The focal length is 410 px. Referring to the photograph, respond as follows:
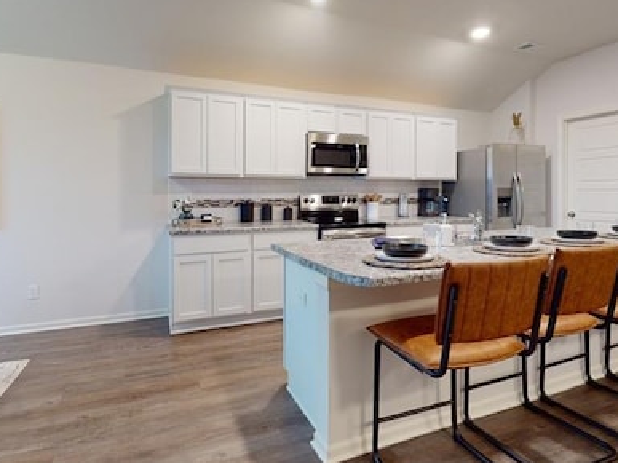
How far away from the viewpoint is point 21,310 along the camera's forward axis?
3618mm

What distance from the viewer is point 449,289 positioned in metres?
1.40

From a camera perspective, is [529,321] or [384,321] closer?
[529,321]

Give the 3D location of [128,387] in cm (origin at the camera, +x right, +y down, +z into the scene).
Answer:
(-112, 97, 257)

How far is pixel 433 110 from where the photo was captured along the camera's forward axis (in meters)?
5.42

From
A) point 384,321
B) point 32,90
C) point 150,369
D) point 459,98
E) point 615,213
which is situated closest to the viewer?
point 384,321

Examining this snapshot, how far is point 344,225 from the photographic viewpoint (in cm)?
428

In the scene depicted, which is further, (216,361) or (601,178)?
(601,178)

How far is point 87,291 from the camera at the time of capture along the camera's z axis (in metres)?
3.83

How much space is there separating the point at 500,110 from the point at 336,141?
2.73m

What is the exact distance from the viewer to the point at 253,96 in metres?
4.02

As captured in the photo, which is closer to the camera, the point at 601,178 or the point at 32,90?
the point at 32,90

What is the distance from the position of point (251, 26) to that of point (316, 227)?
1.92m

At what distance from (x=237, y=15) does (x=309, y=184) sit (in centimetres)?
187

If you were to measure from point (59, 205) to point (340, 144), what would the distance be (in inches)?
109

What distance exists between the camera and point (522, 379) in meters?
2.30

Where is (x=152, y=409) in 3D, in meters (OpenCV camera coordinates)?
(-0.87, 0.99, 2.30)

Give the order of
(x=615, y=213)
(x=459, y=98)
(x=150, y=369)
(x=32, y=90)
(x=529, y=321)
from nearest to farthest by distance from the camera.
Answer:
(x=529, y=321) < (x=150, y=369) < (x=32, y=90) < (x=615, y=213) < (x=459, y=98)

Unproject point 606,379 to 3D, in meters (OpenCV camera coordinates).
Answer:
(1.88, 0.93, 2.62)

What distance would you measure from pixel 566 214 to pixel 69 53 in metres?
5.51

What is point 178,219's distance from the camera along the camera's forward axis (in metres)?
3.99

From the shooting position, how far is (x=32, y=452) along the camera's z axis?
1.91 m

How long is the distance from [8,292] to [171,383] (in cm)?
204
